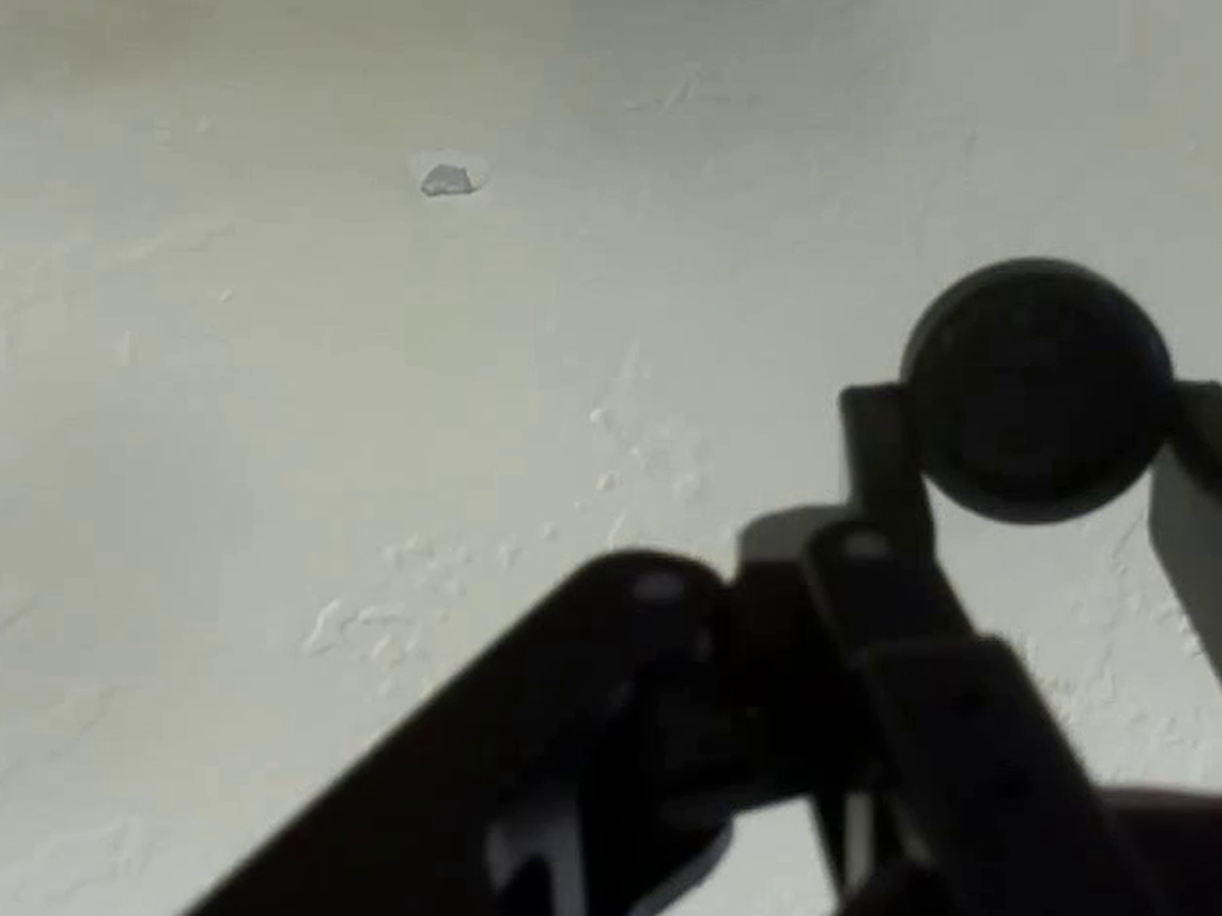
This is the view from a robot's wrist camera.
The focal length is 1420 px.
> need width of the black disc
(Unit: cm) A rough figure will do. Format: JSON
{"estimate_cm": 3}
